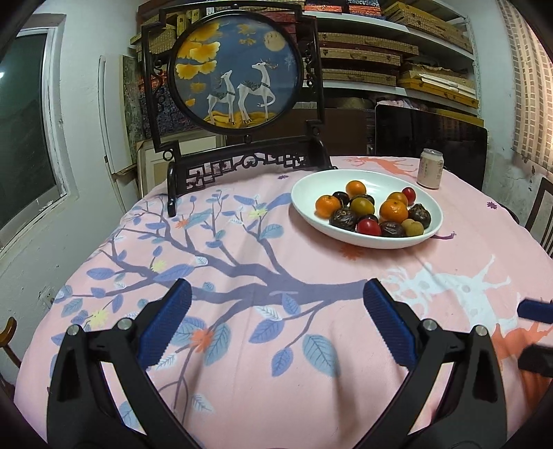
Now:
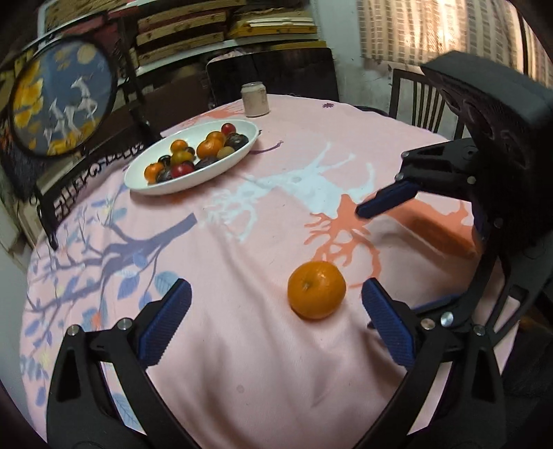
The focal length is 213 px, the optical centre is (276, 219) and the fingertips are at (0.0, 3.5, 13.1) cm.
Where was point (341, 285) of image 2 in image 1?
out of view
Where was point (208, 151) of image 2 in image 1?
[394, 215]
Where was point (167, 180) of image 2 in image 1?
[349, 228]
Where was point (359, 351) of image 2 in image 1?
out of view
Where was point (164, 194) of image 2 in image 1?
[336, 239]
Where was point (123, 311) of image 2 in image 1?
[251, 357]
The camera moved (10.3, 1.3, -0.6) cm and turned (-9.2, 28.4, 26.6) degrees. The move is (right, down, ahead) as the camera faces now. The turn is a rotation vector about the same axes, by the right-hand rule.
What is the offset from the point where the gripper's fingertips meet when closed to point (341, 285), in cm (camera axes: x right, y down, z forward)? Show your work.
In image 1: out of view, so can't triangulate
Depth ≈ 13.5 cm
Right of the camera ≈ 4.4 cm
Down from the camera ≈ 4.5 cm
From the fingertips = (right, down, depth) − fingertips = (4.4, 4.5, 13.5) − (0.0, 3.5, 13.1) = (4.4, 1.0, 0.4) cm
Would the fingertips close on that exact spot? maybe
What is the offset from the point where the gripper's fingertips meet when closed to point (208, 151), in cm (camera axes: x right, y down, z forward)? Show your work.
In image 1: (394, 215)
Lens distortion: too large to triangulate
Depth ≈ 31.1 cm
Right of the camera ≈ -10.6 cm
Down from the camera ≈ -10.7 cm
From the fingertips = (right, down, depth) − fingertips = (-10.6, -10.7, 31.1) − (0.0, 3.5, 13.1) = (-10.6, -14.2, 18.0) cm
Would the fingertips close on that exact spot? no
